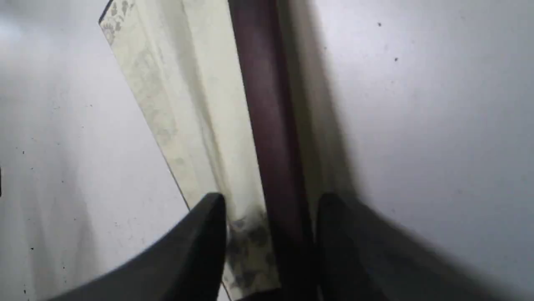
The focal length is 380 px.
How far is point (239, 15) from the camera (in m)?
0.11
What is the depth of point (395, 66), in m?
0.11
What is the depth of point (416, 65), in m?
0.10
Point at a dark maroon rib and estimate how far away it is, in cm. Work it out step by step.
Pixel: (255, 14)
Edge pixels: (257, 152), (297, 145)
Size in pixels = √((297 - 257)² + (152 - 145)²) = 41 px
True size ≈ 1.3 cm
Depth = focal length · true size / size in pixels = 380 · 1.3 / 41 = 12.0 cm
